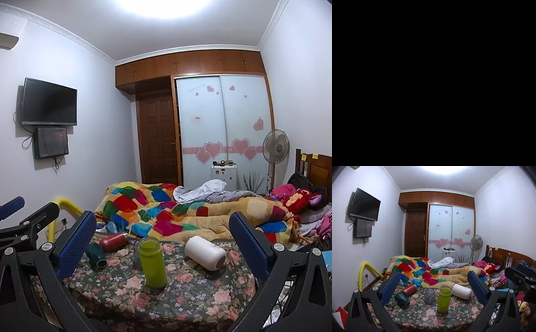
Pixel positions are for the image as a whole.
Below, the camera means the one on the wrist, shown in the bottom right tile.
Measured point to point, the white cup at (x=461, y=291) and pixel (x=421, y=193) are 2.8 meters apart.
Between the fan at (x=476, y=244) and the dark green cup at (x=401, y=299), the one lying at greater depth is the fan.
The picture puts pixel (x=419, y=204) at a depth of 2.4 meters.
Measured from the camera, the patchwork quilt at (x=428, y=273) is 1.0 meters away.
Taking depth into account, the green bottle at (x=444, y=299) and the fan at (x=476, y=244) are 1.9 meters apart.
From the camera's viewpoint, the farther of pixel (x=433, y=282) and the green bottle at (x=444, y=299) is pixel (x=433, y=282).
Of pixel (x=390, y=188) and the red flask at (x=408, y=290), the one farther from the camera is pixel (x=390, y=188).
